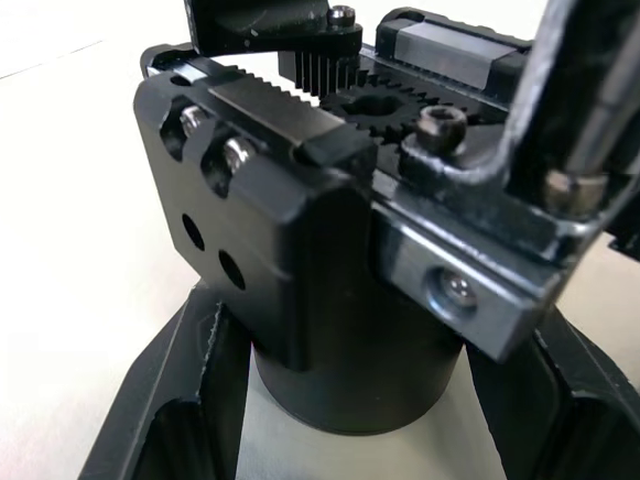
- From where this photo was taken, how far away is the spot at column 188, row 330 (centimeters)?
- 6.6 centimeters
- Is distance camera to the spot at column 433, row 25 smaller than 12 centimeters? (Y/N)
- Y
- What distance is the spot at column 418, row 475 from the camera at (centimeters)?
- 8.4 centimeters
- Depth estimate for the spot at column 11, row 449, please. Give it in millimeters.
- 84 millimeters
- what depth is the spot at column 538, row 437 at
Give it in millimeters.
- 63 millimeters
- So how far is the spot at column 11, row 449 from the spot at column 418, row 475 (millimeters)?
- 81 millimeters
